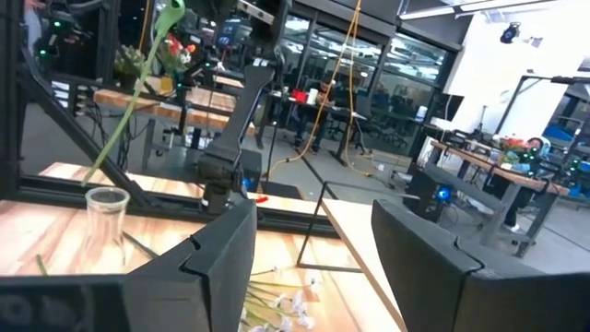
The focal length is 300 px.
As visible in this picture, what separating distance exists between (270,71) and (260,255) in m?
0.413

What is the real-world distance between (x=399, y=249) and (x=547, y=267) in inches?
140.91

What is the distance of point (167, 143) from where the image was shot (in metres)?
2.693

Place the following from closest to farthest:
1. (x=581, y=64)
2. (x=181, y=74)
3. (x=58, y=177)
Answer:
(x=58, y=177) < (x=181, y=74) < (x=581, y=64)

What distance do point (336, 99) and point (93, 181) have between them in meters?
4.107

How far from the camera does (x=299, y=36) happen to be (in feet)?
14.566

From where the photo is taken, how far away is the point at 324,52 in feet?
14.821

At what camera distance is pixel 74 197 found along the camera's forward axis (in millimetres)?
544

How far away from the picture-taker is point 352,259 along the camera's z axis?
638 millimetres

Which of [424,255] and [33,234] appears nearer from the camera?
[424,255]

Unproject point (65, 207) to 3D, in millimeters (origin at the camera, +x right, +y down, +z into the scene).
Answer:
(-408, 80, 532)

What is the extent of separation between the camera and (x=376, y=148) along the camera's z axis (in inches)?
189.66

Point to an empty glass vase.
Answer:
[105,226]

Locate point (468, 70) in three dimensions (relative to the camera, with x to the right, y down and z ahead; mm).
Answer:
(2710, -1431, 4588)

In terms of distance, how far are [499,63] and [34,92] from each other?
17.442ft

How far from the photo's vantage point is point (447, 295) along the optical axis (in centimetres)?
6.4

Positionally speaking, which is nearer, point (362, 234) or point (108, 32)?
point (362, 234)

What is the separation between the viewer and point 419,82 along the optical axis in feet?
15.465
